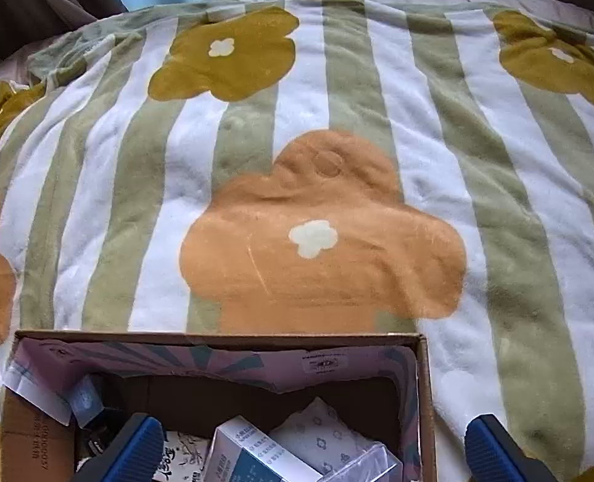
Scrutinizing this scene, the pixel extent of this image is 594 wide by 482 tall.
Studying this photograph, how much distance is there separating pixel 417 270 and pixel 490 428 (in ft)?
0.757

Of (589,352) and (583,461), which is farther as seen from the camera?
(589,352)

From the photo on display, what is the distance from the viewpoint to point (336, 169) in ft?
1.333

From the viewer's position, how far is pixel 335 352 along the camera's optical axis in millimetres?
219

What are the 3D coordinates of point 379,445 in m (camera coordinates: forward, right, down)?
(0.204, 0.051, 0.125)

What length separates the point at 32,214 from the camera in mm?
430

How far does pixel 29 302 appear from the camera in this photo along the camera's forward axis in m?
0.390

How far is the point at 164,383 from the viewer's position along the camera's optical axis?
30.1 cm

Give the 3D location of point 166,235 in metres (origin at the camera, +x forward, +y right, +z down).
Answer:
(0.409, -0.146, -0.010)

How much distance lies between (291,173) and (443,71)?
0.957ft

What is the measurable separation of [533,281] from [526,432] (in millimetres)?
133

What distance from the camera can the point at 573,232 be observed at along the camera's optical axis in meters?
0.303

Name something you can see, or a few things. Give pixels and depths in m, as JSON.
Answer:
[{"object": "patterned pouch", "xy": [329, 438], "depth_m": 0.230}, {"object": "carton", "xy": [263, 479], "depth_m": 0.211}]

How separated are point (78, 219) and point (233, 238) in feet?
0.750

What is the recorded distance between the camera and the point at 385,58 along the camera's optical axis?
50.7 cm

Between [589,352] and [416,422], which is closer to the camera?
[416,422]

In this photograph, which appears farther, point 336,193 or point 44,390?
point 336,193

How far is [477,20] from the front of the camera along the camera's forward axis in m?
0.526
